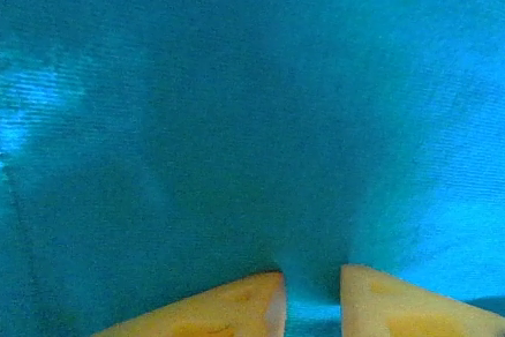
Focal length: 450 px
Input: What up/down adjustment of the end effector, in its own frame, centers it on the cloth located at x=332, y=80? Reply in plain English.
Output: Looks like 4.4 centimeters up.
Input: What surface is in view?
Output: A teal-blue, finely ribbed surface that looks like fabric fills the background.
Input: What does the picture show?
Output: Two yellowish gripper fingertips at the bottom edge in front of a shiny teal-blue surface that looks like fabric.
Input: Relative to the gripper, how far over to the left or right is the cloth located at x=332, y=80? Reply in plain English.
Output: It's 0.4 centimeters right.
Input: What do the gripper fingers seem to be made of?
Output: They seem to be made of yellowish plastic.
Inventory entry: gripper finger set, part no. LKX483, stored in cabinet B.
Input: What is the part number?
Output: LKX483
